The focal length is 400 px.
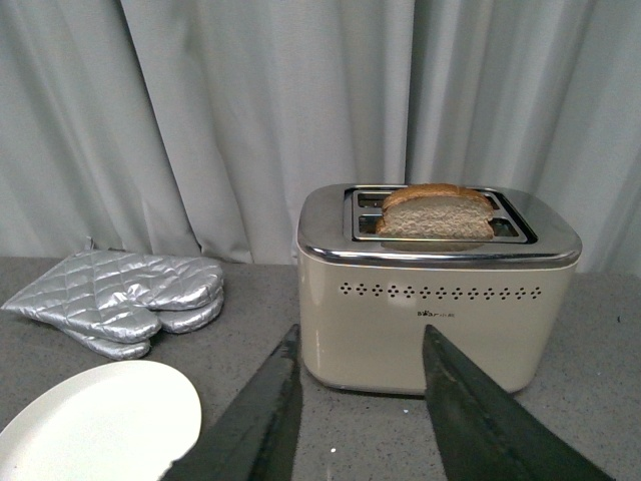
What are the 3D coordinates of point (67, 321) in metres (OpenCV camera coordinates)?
(-0.305, 0.091, 0.476)

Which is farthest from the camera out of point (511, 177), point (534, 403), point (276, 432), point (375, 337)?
point (511, 177)

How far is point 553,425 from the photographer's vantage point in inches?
15.08

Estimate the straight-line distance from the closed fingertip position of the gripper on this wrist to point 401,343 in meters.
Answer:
0.279

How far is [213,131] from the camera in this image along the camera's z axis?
0.536 m

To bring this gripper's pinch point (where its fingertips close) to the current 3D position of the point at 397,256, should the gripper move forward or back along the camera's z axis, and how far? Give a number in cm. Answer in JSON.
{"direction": "forward", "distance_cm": 21.8}

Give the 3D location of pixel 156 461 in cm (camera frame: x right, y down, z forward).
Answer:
(-14.9, 19.6, 35.8)

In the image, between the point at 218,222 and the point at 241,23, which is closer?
the point at 241,23

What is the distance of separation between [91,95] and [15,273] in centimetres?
31.8

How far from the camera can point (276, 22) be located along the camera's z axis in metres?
0.441

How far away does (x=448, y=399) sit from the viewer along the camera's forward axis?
0.270ft

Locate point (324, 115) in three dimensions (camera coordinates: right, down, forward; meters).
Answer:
(0.004, -0.161, 0.494)

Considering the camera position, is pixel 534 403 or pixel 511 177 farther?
pixel 511 177

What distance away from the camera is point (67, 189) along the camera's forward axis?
588mm

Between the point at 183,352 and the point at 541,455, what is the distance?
0.469 m

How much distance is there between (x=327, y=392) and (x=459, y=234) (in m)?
0.215

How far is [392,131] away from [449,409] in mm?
480

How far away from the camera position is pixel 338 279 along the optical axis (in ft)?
1.096

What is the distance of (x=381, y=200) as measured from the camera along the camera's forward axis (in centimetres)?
42.4

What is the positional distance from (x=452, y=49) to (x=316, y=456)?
0.466 metres

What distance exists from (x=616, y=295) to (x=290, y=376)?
637 mm

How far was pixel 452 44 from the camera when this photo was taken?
0.466m

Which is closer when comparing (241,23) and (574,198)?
(241,23)

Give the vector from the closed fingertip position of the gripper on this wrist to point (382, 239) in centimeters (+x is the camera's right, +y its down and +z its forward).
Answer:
(4.3, -2.7, 23.5)

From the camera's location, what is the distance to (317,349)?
0.388 metres

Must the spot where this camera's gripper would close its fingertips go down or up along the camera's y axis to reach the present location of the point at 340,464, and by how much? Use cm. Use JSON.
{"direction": "down", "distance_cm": 17.3}

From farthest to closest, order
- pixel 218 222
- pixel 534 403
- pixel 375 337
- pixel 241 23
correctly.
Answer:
pixel 218 222 → pixel 241 23 → pixel 534 403 → pixel 375 337
